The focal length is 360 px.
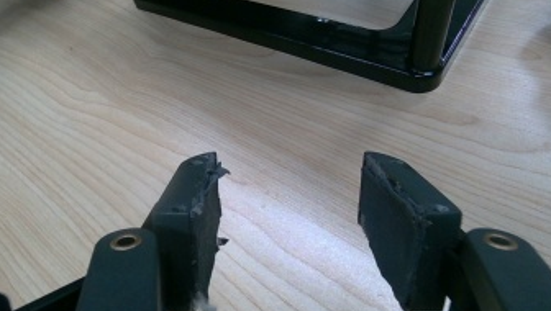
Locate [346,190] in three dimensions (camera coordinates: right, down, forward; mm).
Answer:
(36, 18, 184)

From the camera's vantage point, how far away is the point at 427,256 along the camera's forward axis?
7.3 cm

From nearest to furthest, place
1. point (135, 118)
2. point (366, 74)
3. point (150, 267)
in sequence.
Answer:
point (150, 267) → point (366, 74) → point (135, 118)

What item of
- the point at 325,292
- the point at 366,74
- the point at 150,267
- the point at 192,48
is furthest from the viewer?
the point at 192,48

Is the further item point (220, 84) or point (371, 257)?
point (220, 84)

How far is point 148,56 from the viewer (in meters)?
0.277

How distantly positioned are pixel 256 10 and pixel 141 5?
0.385ft

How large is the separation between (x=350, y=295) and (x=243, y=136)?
0.108 metres

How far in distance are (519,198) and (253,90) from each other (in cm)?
15.6

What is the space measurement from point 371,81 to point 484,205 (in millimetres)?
95

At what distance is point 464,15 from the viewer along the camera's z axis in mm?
219

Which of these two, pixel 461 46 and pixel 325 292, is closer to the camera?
pixel 325 292

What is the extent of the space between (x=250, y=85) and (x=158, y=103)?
0.066 m

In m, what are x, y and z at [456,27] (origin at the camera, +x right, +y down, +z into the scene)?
(0.107, -0.076, 0.215)

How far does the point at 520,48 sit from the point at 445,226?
0.195 meters

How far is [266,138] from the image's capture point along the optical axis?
0.212 metres

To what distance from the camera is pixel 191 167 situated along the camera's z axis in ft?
0.303

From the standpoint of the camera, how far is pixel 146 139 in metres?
0.229

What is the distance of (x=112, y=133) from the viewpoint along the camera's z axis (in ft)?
0.782

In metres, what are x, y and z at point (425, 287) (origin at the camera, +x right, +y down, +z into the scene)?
(0.031, 0.028, 0.075)

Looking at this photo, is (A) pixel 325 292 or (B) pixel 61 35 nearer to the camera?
(A) pixel 325 292

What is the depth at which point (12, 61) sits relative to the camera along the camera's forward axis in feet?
1.027

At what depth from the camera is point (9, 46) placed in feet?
1.075
